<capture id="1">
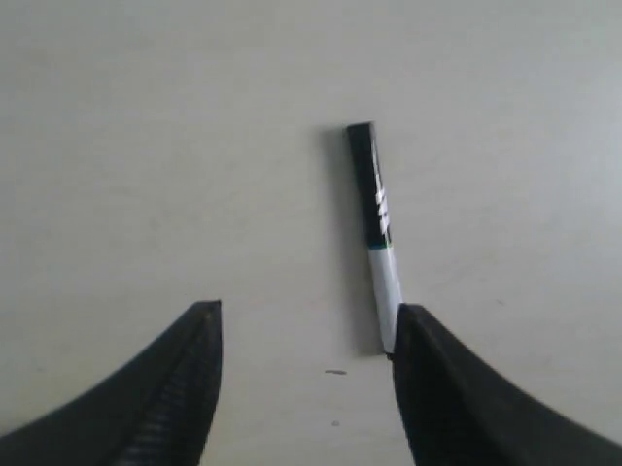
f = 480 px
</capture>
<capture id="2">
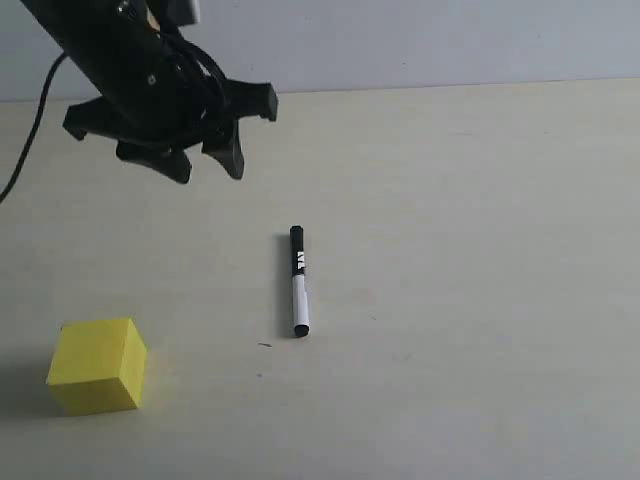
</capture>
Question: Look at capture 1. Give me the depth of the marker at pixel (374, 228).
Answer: 281 mm.

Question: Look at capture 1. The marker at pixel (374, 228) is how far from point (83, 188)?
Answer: 164 mm.

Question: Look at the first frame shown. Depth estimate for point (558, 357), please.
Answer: 316 mm.

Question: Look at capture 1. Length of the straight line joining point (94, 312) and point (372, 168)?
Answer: 175 mm.

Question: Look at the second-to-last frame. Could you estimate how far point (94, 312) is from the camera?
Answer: 265 mm.

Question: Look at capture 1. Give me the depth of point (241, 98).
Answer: 277 mm.

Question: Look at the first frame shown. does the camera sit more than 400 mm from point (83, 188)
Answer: Nope.

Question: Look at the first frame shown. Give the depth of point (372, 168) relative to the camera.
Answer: 278 mm.

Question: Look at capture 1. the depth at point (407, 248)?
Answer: 296 mm.

